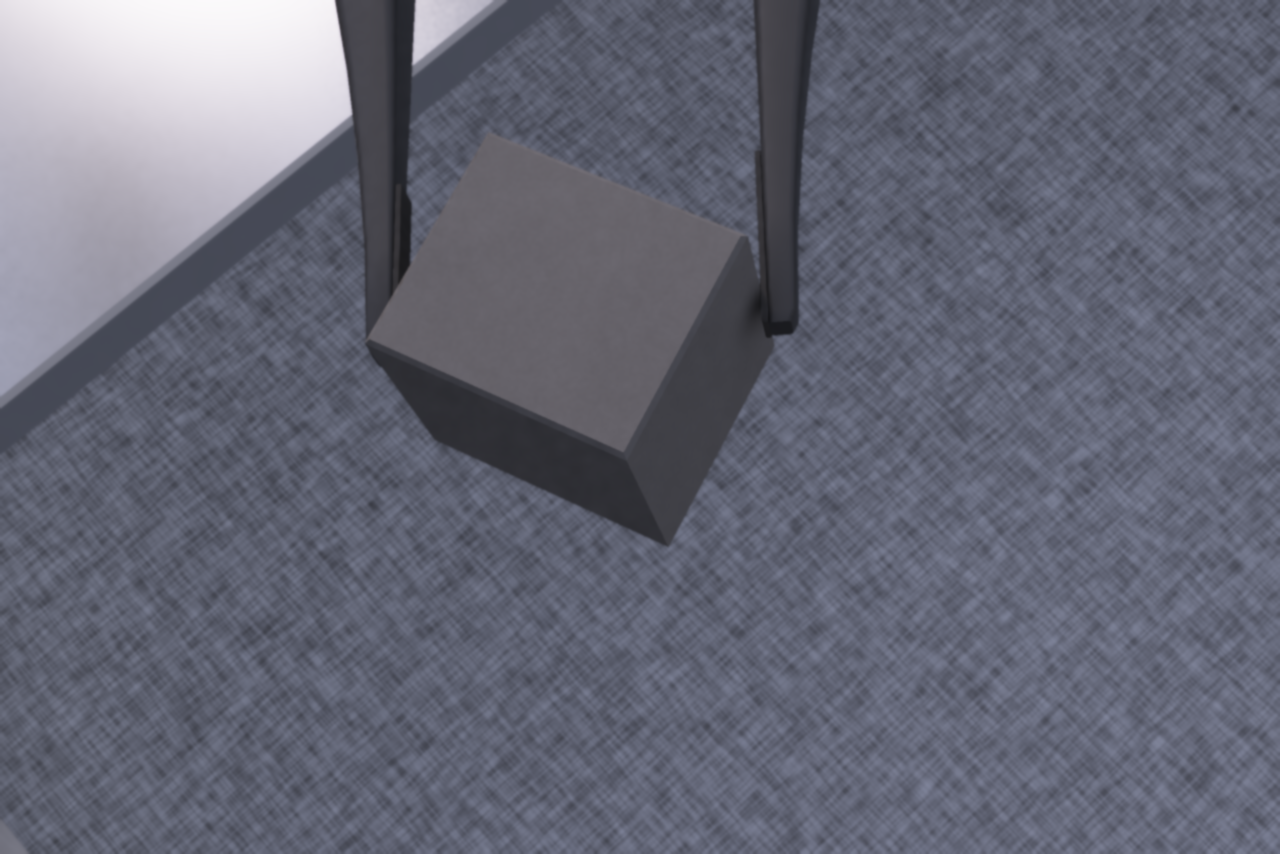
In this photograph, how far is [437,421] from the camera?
0.959 ft

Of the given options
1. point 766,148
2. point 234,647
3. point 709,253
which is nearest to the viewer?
point 709,253

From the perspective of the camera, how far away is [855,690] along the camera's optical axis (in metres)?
1.23

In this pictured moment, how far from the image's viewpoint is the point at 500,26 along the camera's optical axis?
2.063 feet

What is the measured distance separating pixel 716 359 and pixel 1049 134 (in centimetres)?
110.6

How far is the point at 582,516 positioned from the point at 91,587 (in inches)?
12.25

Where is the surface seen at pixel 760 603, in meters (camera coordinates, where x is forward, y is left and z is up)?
(1.242, -0.075, -0.110)

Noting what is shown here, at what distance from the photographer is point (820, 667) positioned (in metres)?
1.23

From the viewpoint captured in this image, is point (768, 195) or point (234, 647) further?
point (234, 647)

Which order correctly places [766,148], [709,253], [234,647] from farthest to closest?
[234,647], [766,148], [709,253]

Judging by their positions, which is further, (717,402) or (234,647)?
(234,647)

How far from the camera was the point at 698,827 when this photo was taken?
1202 millimetres

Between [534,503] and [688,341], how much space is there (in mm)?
1003

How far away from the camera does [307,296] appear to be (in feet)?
4.27

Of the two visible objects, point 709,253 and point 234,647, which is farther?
point 234,647

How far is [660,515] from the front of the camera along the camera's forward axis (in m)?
0.28

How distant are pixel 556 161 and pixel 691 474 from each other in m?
0.05

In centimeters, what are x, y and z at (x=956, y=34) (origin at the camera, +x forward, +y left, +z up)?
(135.6, -21.6, 26.8)

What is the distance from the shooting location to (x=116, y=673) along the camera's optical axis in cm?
123.1

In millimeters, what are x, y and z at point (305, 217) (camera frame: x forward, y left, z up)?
(1319, 222, 139)

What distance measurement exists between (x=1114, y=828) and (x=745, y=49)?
565 mm

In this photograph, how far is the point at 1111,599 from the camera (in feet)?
4.08

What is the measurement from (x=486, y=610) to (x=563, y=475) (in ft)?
3.17
